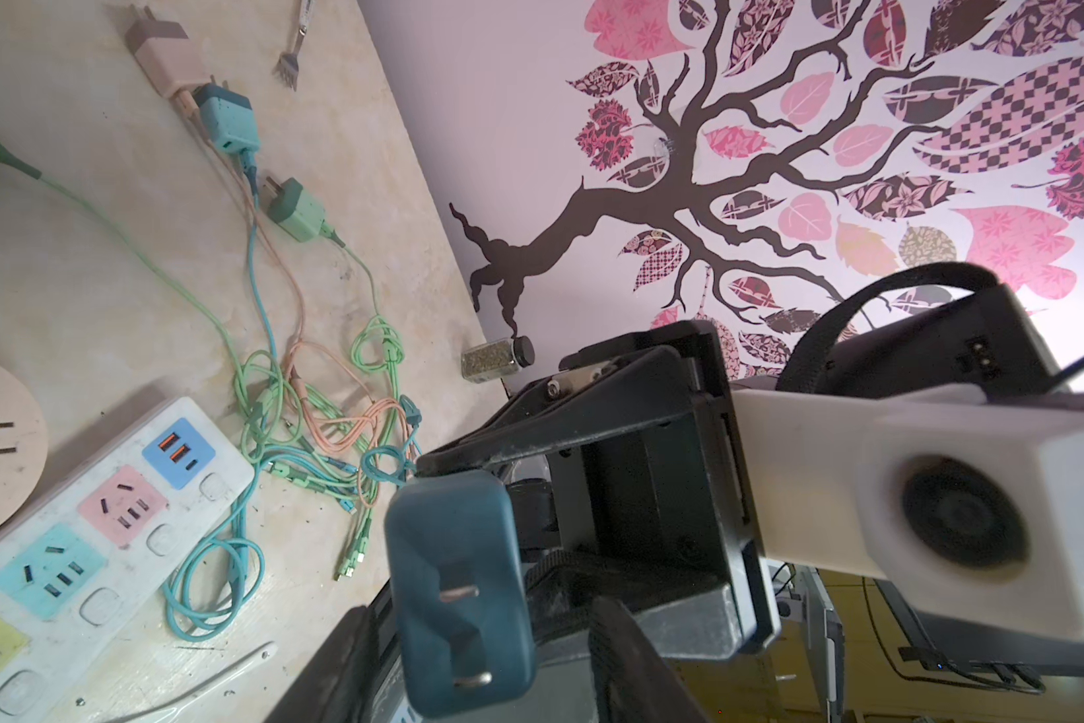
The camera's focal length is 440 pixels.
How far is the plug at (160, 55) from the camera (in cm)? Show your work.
Real size: about 4.5 cm
Edges: (142, 68), (188, 37)
Apparent size = sqrt((188 - 142)^2 + (68 - 37)^2) = 55 px
Depth = focal length * real size / apparent size = 440 * 4.5 / 55 = 36.0 cm
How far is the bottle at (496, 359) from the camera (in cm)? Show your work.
Real size: about 11.6 cm
Edges: (461, 369), (533, 349)
Apparent size = sqrt((533 - 461)^2 + (369 - 349)^2) = 75 px
Depth = focal length * real size / apparent size = 440 * 11.6 / 75 = 68.1 cm
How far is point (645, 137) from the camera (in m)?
0.636
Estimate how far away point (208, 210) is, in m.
0.387
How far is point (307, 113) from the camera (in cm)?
51.8
